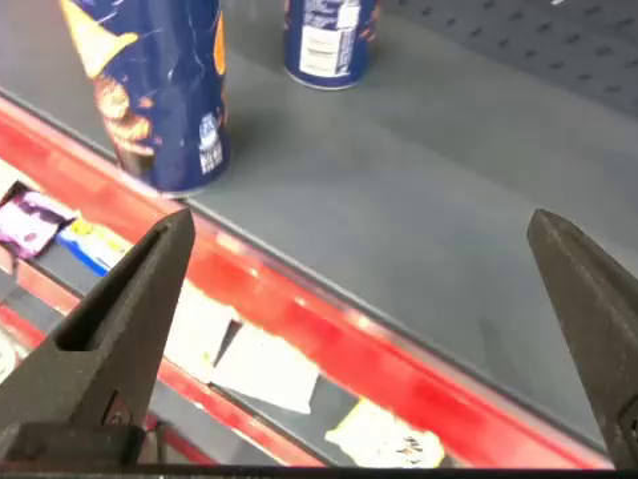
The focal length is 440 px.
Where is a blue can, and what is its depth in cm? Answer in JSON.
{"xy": [328, 24], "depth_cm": 28.8}
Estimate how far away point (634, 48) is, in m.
0.345
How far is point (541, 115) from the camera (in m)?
0.349
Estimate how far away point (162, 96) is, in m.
0.187
